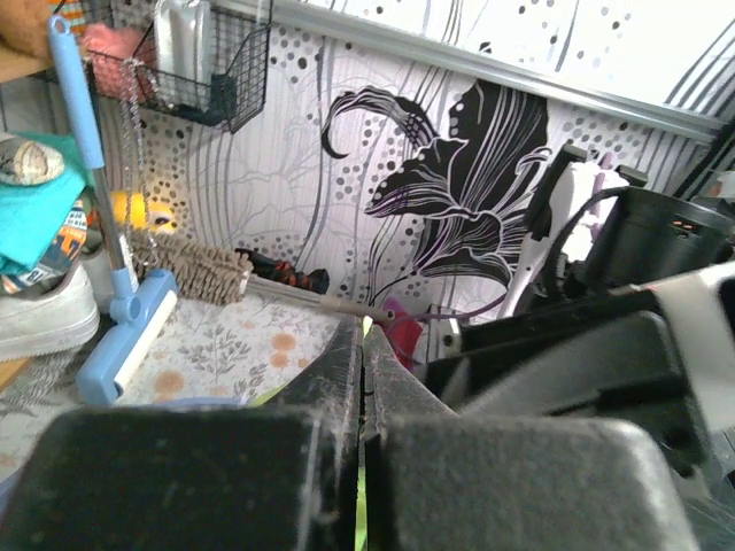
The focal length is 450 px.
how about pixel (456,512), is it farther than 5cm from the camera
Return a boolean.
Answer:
false
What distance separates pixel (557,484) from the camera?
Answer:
3.1cm
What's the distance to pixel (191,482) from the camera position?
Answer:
3.1cm
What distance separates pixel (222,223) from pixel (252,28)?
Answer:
37.0cm
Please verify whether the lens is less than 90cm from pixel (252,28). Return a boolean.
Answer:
true
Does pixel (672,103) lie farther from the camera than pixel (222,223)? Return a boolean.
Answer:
false
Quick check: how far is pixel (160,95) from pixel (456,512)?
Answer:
66.3cm
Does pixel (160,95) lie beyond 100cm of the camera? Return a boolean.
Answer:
false
